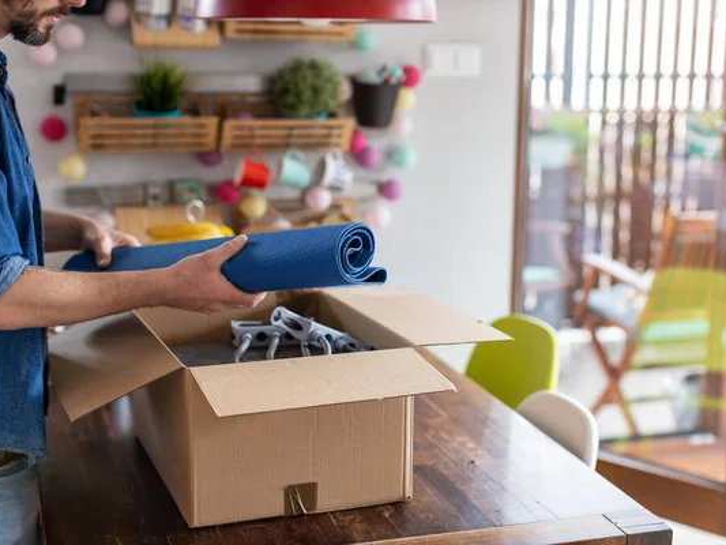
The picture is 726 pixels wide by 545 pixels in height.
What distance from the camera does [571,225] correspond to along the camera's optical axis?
3.41 meters

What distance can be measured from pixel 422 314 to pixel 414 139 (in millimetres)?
1744

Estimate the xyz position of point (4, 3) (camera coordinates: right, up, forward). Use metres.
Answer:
(-0.49, 0.37, 1.39)

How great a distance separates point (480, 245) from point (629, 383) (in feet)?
2.24

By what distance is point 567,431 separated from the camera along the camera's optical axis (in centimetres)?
186

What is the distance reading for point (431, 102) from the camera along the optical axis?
334 cm

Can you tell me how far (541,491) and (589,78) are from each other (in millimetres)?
2060

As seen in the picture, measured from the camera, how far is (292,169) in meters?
3.04

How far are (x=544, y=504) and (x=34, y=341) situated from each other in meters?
0.77

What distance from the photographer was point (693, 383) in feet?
10.4

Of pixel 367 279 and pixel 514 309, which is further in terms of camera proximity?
pixel 514 309

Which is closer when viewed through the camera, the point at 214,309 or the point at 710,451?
the point at 214,309

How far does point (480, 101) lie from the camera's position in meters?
3.38

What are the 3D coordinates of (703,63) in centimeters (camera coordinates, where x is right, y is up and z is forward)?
(104, 64, 306)

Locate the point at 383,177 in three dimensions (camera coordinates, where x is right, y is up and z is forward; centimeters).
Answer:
(7, 31, 334)

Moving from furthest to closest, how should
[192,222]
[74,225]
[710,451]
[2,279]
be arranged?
[710,451] → [192,222] → [74,225] → [2,279]

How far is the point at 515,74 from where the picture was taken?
3.38m

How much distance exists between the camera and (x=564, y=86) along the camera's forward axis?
332 cm

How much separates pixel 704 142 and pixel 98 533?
7.47ft

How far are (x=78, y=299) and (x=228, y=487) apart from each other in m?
0.33

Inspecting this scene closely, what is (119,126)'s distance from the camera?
291 centimetres

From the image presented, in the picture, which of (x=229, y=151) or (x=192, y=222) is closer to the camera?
(x=192, y=222)

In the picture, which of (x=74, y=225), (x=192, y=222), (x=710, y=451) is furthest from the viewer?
(x=710, y=451)
